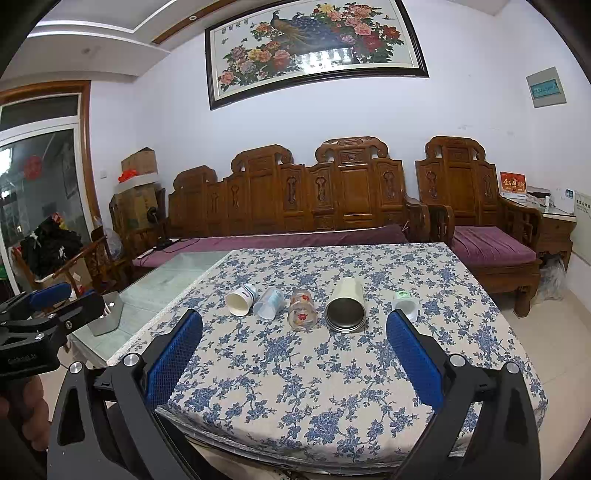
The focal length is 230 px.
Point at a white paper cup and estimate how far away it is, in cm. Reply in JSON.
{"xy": [239, 302], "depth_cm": 57.9}
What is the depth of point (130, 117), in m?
1.847
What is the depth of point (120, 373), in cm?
5.6
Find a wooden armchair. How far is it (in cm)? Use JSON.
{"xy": [462, 184], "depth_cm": 125.2}
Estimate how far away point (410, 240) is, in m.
1.184
